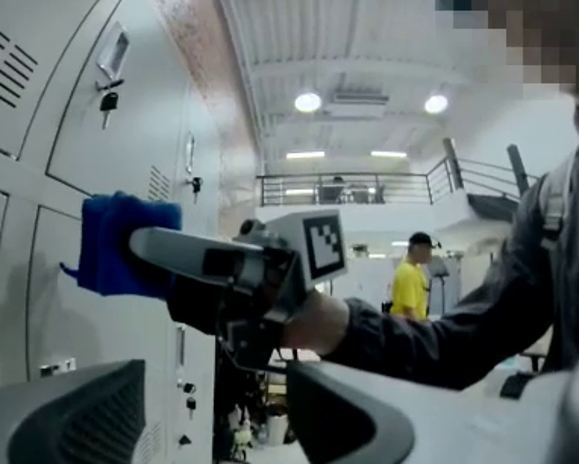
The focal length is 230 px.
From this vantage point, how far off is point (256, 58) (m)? about 3.648 meters
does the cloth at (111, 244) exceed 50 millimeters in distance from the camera yes
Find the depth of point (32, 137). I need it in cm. about 10.9 centimeters
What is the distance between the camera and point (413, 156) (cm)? about 570.4 centimeters
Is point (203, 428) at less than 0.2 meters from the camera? no
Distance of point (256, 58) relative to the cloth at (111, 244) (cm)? about 472.1 centimeters
